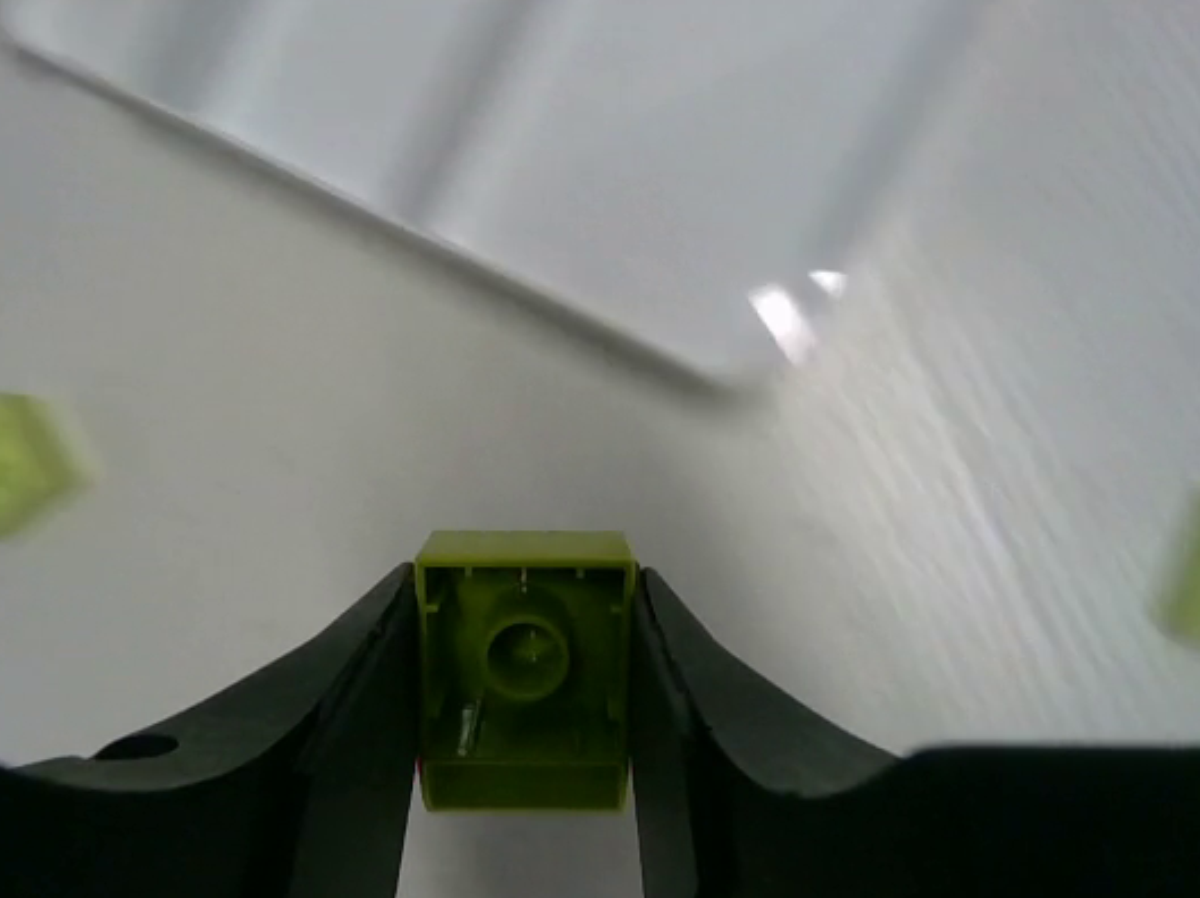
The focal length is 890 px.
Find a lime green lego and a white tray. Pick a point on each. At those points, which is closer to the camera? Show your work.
Lime green lego: pixel (525, 611), depth ~ 12.6 cm
White tray: pixel (654, 125), depth ~ 22.3 cm
Comparison: 12.6 < 22.3
Answer: lime green lego
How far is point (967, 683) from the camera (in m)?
0.209
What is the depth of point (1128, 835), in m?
0.032
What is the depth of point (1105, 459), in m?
0.203
